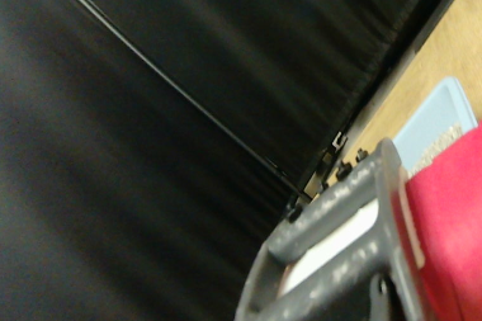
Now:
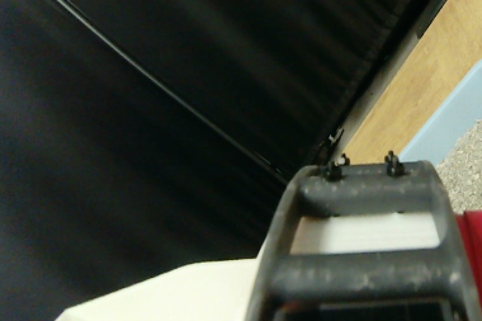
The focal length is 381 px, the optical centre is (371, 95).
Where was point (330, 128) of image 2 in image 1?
[333, 135]
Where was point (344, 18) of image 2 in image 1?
[344, 34]
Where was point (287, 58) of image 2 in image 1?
[289, 72]
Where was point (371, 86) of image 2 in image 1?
[369, 99]
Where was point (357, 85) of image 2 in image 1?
[356, 98]
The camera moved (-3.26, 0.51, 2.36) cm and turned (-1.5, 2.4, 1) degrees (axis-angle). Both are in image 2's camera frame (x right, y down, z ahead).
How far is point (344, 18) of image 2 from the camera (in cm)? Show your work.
In image 1: (344, 34)
Lens distortion: small
Corrected for the turn = (344, 34) rotated by (1.5, -2.4, -1) degrees = (327, 24)
Disparity in x = 327 - 344 = -17 px
Pixels from centre = 327 - 371 = -44 px
Depth = (focal length · move right - pixels from centre · move ahead) / disparity = (381 · (-3.26) - (-44) · 2.36) / (-17) = (-1242.06 - (-103.84)) / (-17) = -1138.22 / (-17) = 67.0 cm
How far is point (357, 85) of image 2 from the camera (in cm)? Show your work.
In image 1: (356, 98)
Lens distortion: small
Corrected for the turn = (356, 98) rotated by (1.5, -2.4, -1) degrees = (340, 88)
Disparity in x = 340 - 357 = -17 px
Pixels from centre = 340 - 371 = -31 px
Depth = (focal length · move right - pixels from centre · move ahead) / disparity = (381 · (-3.26) - (-31) · 2.36) / (-17) = (-1242.06 - (-73.16)) / (-17) = -1168.9 / (-17) = 68.8 cm
